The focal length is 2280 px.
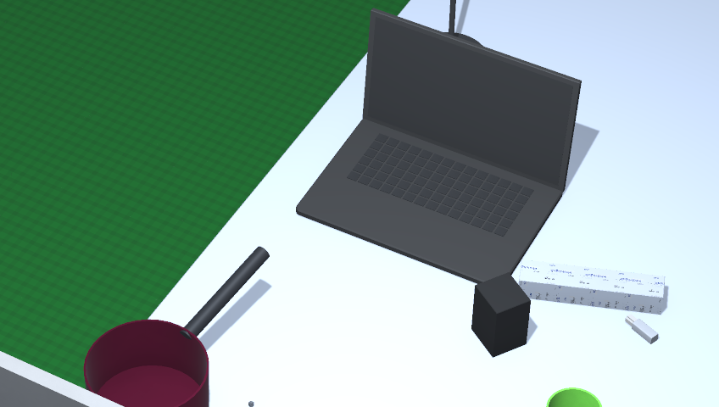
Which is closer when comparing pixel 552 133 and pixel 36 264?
pixel 552 133

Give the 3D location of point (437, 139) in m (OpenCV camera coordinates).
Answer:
(0.120, -0.099, 3.522)

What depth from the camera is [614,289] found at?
328.9 cm

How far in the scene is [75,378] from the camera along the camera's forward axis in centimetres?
425.5

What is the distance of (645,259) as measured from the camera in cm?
338.5

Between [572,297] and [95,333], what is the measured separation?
4.310 ft

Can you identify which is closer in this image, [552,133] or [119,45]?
[552,133]

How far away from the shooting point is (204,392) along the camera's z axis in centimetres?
309.1

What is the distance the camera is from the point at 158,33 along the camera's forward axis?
4946 mm

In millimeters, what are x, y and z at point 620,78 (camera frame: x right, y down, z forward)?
(419, -201, 3665)

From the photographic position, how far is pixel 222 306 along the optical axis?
3.172 meters

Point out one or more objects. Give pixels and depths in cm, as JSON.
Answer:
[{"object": "plug", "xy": [642, 329], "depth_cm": 326.8}]

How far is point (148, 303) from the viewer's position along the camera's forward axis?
4.392 meters

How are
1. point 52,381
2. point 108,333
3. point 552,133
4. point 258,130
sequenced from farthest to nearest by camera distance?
point 258,130
point 552,133
point 108,333
point 52,381

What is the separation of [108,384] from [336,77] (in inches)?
69.86

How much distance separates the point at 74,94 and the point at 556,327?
180.5 centimetres

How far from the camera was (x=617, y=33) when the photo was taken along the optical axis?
374.3cm

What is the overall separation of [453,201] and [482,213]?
5.0 centimetres
